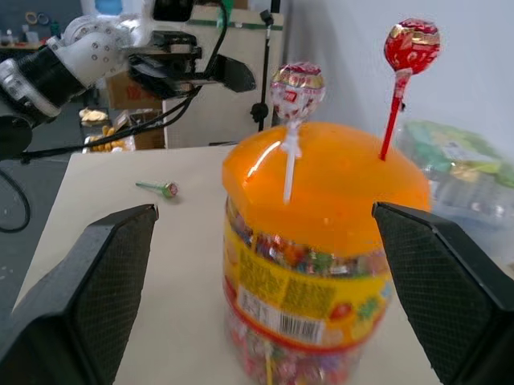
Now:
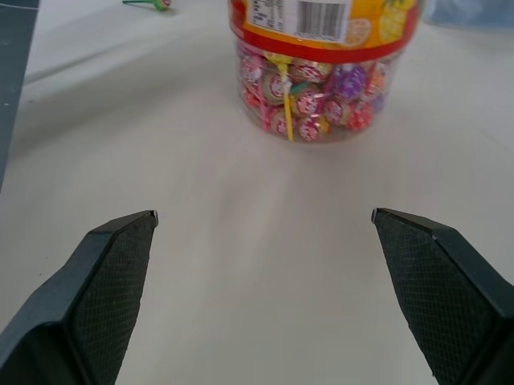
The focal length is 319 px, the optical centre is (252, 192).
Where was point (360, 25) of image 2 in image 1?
[334, 335]
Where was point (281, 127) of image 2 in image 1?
[262, 379]
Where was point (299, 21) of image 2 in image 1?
[281, 325]
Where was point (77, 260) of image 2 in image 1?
on the gripper
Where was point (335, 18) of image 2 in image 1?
[311, 330]
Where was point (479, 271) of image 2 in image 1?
on the gripper
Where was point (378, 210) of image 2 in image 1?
on the gripper
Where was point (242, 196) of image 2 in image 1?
out of view
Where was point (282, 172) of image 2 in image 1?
out of view
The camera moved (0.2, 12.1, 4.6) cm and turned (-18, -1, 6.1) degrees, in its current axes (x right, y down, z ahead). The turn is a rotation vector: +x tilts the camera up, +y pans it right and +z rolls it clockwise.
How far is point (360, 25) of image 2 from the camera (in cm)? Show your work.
Same point in image 1: (334, 335)
Lens distortion: small
Without the rotation = (334, 335) rotated by (18, 1, -6.1) degrees = (342, 218)
Shift in y = 218 - 25 = 193 px
Pixels from centre = 218 - 192 = 26 px
Depth = (focal length * move down - pixels from centre * move ahead) / shift = (319 * 12.1 - 26 * 4.6) / 193 = (3859.9 - 119.6) / 193 = 3740.3 / 193 = 19.4 cm
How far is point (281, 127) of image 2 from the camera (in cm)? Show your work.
Same point in image 1: (262, 379)
Lens distortion: small
Without the rotation = (262, 379) rotated by (18, 1, -6.1) degrees = (279, 260)
Shift in y = 260 - 127 = 133 px
Pixels from centre = 260 - 192 = 68 px
Depth = (focal length * move down - pixels from centre * move ahead) / shift = (319 * 12.1 - 68 * 4.6) / 133 = (3859.9 - 312.8) / 133 = 3547.1 / 133 = 26.7 cm
